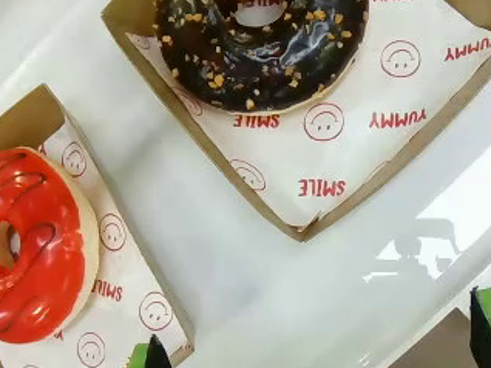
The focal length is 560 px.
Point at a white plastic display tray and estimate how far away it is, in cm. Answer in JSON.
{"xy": [300, 323], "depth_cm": 23.7}
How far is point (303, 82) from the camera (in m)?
0.225
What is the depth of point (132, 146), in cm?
26.8
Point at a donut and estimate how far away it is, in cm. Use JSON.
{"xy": [235, 65], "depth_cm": 22.8}
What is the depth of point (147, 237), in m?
0.259
